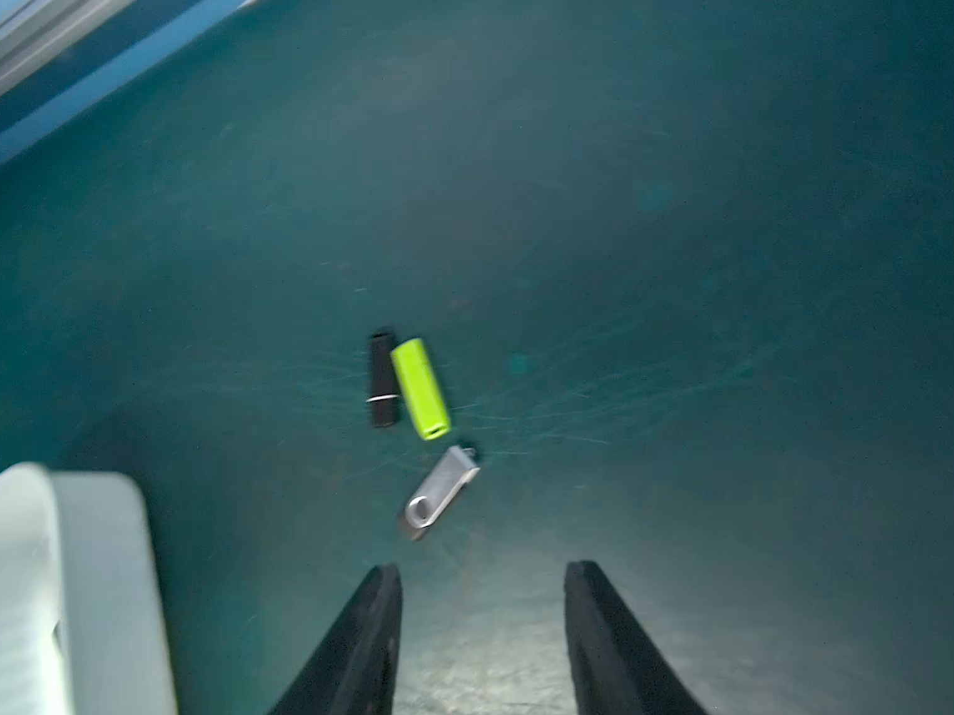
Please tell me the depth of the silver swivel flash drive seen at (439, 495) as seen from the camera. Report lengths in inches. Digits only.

9.9

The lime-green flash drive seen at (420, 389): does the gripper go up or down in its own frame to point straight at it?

down

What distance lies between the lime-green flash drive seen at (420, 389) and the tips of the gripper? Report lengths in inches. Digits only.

6.9

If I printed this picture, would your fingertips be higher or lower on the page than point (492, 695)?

Higher

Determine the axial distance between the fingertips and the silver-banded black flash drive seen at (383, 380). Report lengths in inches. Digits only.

7.1

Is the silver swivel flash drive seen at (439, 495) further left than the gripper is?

Yep

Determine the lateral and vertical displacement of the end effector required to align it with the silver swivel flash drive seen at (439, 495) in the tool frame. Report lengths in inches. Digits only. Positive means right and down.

-0.8, 3.6

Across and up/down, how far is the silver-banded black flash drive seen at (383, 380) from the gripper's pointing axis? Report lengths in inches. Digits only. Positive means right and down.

-2.3, 1.8

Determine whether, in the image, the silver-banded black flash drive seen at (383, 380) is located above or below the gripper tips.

Above

